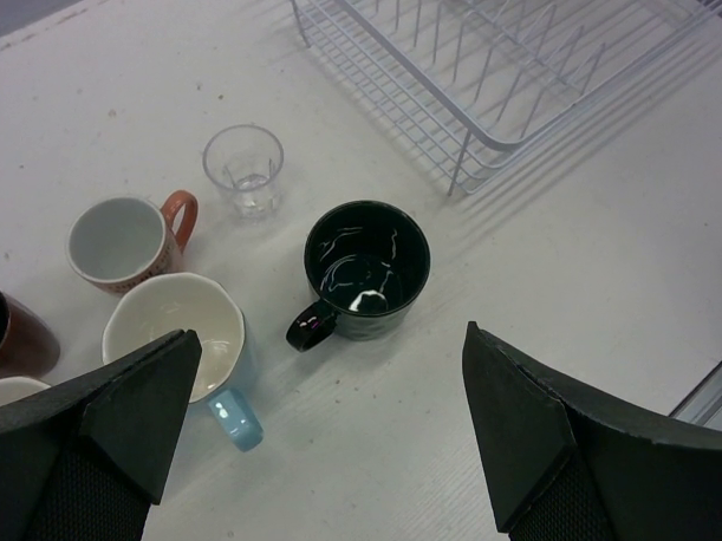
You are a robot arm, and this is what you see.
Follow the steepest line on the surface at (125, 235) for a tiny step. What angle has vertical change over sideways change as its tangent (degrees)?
37
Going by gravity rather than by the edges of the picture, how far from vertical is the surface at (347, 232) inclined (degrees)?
6
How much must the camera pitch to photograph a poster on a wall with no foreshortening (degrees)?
68
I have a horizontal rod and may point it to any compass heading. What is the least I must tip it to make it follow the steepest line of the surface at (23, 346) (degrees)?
86
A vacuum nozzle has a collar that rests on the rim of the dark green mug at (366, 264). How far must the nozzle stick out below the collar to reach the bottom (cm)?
8.1
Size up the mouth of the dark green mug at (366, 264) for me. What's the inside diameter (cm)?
8.2
